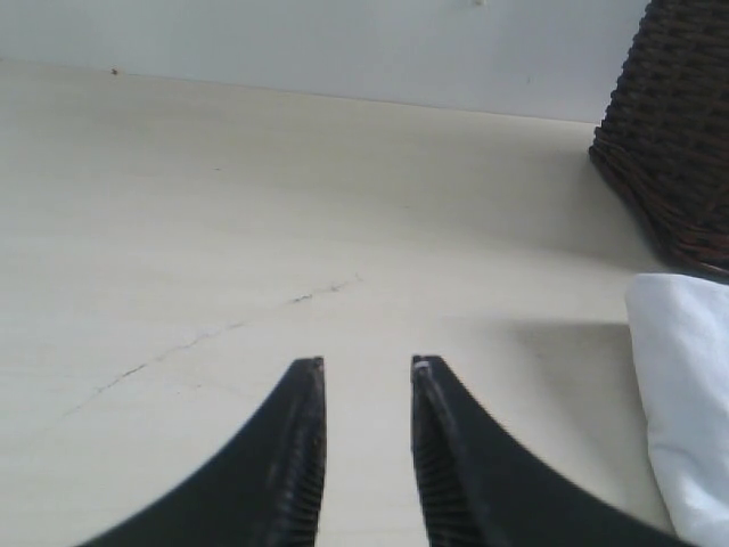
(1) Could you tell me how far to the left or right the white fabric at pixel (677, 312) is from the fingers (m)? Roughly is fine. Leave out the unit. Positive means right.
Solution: +0.18
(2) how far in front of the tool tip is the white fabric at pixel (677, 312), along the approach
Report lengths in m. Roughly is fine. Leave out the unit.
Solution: 0.19
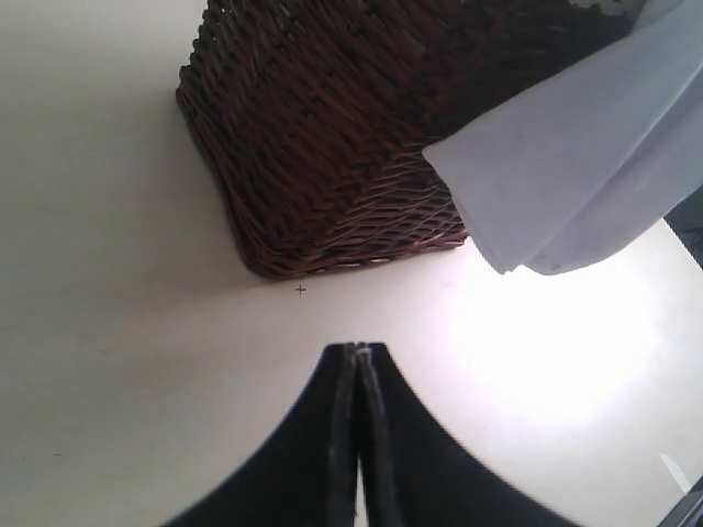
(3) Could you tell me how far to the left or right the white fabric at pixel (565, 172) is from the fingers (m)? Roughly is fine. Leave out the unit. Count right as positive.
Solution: +0.11
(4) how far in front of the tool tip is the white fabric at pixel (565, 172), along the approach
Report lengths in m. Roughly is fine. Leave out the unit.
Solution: 0.17
